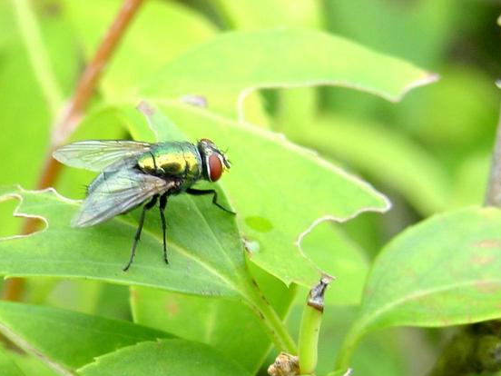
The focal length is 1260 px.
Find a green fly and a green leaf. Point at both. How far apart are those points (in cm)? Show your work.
Green fly: at (142, 176), depth ~ 7.5 cm
Green leaf: at (97, 250), depth ~ 6.4 cm
Difference across the image ~ 0.5 cm
Depth difference = 7.5 - 6.4 = 1.1 cm
Total distance = sqrt(difference across the image**2 + depth difference**2) = sqrt(0.5**2 + 1.1**2) = 1.2 cm
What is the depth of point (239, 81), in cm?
7.9
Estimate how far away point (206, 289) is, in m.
0.062
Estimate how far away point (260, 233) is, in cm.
6.6
